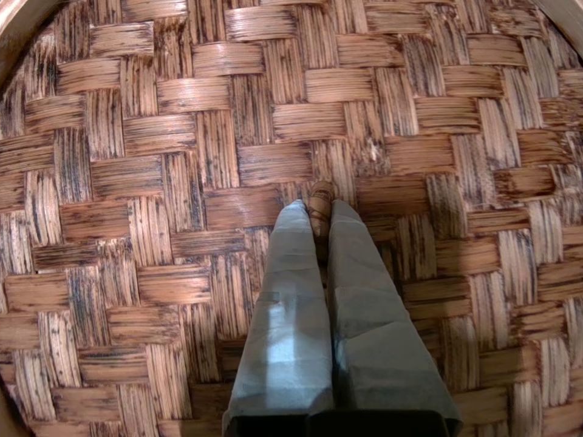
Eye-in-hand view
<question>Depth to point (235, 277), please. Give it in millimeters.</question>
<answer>Its depth is about 136 mm.</answer>
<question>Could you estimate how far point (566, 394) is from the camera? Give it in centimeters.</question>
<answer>Somewhere near 14.5 cm.</answer>
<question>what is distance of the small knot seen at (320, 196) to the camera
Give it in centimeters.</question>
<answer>13.5 cm from the camera.</answer>
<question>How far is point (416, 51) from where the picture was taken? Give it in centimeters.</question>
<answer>Roughly 14.0 cm.</answer>
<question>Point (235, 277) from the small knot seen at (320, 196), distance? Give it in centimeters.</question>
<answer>4.1 cm</answer>
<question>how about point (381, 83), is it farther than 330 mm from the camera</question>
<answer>Nope</answer>
